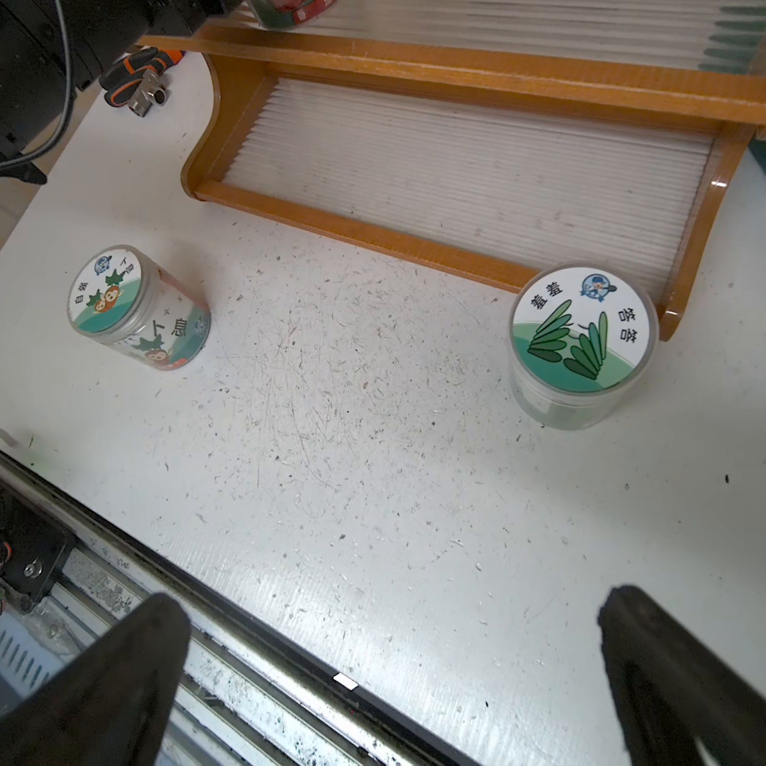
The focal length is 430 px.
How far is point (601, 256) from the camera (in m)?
0.356
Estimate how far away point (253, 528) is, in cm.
36.3
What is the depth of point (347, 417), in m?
0.372
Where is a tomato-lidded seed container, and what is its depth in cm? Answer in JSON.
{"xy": [134, 309], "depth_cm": 36.3}
